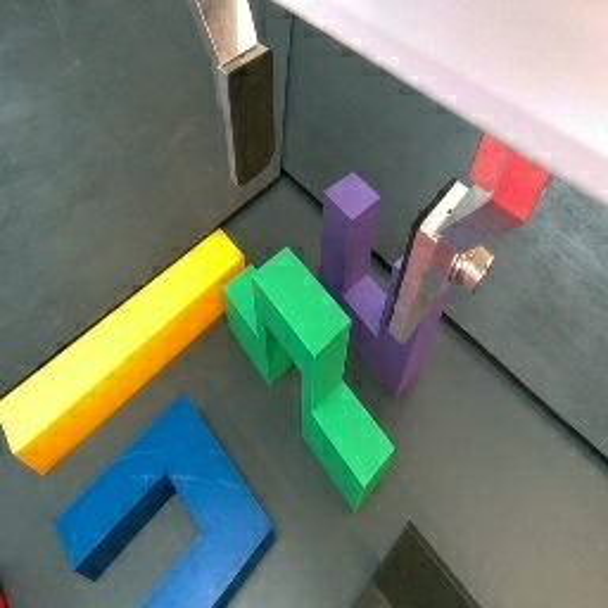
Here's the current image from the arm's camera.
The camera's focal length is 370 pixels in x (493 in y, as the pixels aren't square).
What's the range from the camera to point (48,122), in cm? 30.8 cm
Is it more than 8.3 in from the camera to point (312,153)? yes
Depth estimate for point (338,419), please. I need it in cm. 25.3 cm
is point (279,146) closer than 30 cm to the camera no
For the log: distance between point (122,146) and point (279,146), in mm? 169 mm
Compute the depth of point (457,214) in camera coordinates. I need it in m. 0.104 m
